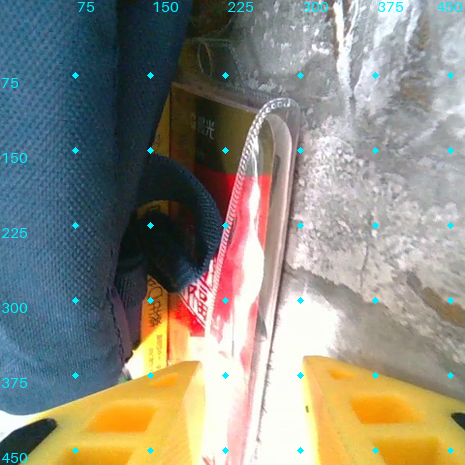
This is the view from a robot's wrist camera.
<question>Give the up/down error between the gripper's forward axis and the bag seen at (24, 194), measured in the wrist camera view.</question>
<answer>Shift 5.0 centimeters up to line up.</answer>
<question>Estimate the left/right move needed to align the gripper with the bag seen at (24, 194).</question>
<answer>Just about 4.1 centimeters to the left.</answer>
